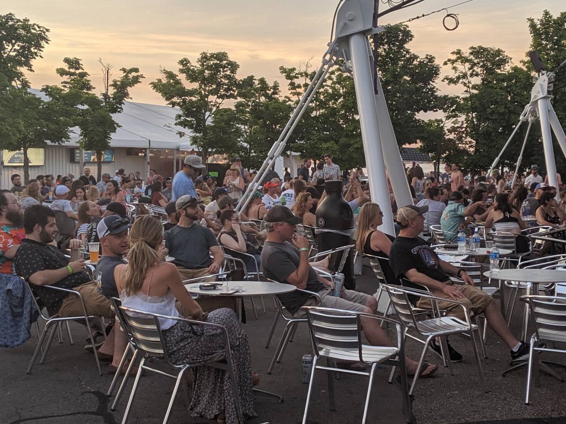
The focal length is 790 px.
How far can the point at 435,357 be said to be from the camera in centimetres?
685

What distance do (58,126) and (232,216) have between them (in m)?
29.3

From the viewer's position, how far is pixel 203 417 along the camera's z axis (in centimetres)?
532

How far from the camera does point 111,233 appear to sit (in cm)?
659

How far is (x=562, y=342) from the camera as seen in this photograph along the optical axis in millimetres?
5778

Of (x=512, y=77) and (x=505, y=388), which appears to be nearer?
(x=505, y=388)

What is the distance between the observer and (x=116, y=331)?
22.0 ft

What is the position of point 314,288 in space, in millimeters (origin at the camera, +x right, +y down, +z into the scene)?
(284, 676, 6936)

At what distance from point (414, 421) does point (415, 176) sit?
11.6 meters

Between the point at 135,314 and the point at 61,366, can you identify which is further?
the point at 61,366

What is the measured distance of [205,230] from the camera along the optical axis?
27.0ft

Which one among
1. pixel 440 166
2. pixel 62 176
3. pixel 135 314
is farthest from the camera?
pixel 440 166

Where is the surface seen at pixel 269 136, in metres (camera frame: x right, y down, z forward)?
(-0.65, -3.77, 39.40)

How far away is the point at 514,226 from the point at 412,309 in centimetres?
475

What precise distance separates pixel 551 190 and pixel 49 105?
94.5ft

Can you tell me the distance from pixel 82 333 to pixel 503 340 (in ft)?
14.3

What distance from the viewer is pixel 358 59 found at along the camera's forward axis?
9.80 m

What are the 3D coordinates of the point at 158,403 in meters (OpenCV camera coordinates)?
(-0.89, 1.38, 5.75)

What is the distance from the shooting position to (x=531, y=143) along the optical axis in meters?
37.6

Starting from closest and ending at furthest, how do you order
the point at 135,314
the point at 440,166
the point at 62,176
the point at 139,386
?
the point at 135,314 < the point at 139,386 < the point at 62,176 < the point at 440,166

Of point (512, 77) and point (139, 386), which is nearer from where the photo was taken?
point (139, 386)

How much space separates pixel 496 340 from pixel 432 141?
1413 inches

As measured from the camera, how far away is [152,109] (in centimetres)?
5248
